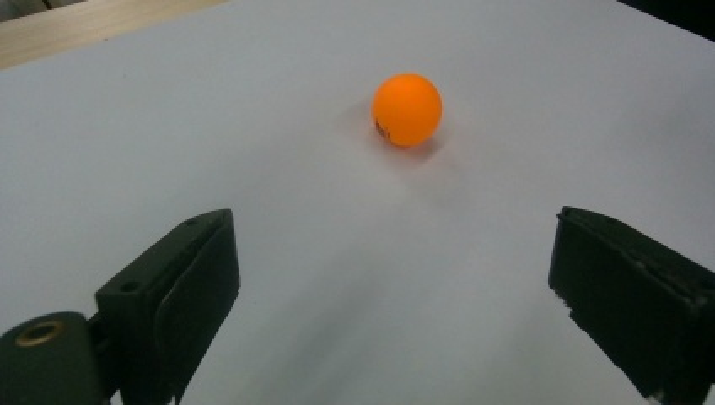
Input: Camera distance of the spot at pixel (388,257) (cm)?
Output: 18 centimetres
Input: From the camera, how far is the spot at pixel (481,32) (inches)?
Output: 12 inches
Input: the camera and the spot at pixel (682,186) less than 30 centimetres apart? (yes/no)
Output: yes
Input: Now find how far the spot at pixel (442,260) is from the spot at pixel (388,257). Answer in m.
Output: 0.03 metres
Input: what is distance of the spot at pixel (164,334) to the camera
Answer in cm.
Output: 6 centimetres
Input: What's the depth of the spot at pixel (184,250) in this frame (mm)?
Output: 69 millimetres
